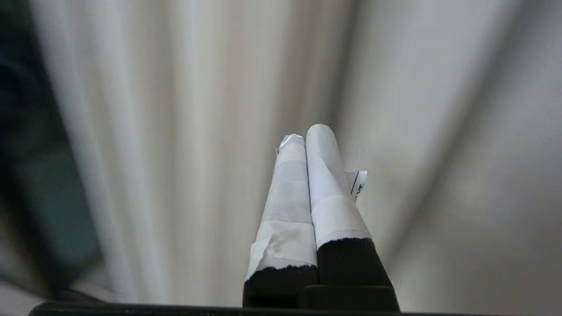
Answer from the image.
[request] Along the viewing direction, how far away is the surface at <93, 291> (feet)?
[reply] 4
